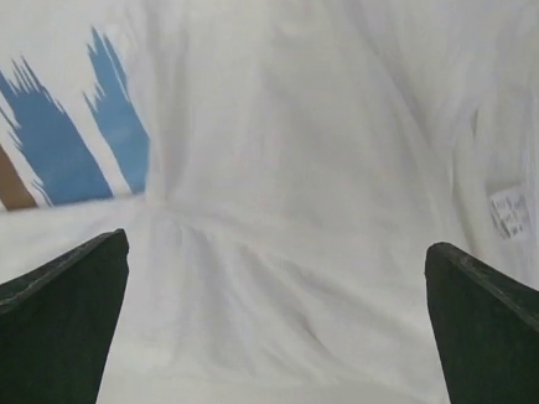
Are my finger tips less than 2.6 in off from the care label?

No.

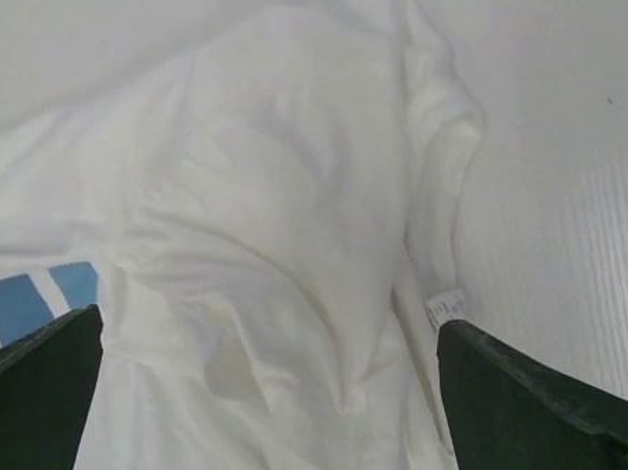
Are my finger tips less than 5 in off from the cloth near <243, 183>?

No.

